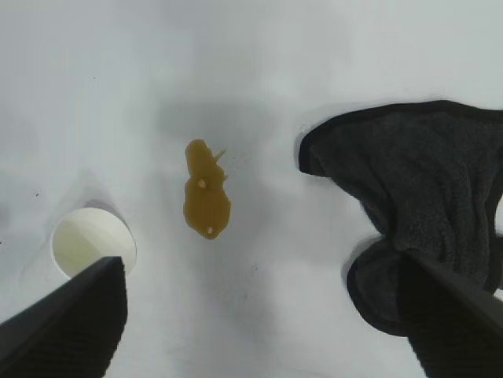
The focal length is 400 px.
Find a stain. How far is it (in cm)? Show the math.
Location: (207, 208)
Endpoints: (207, 147), (207, 238)
Size in the image = 238 − 147 = 91 px
Real size ≈ 7.2 cm
Depth = focal length × real size / size in the image = 400 × 7.2 / 91 = 31.6 cm
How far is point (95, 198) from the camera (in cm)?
35.8
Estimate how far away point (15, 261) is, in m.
0.36
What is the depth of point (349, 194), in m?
0.28
